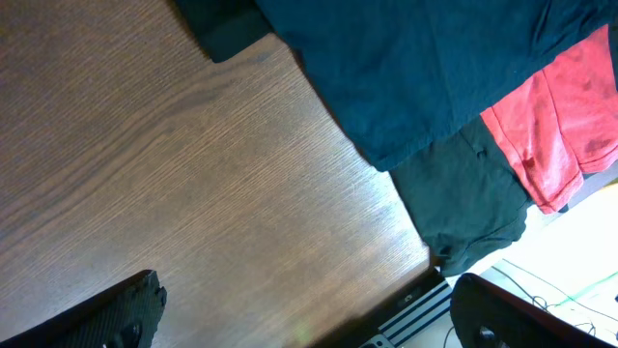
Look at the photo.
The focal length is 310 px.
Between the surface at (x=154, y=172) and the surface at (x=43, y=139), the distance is 8.2cm.
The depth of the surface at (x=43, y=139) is 23.8cm.
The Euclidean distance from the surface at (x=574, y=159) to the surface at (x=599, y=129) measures 3.7cm.
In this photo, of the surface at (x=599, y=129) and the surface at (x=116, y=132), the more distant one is the surface at (x=599, y=129).
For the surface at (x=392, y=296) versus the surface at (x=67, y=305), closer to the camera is the surface at (x=67, y=305).
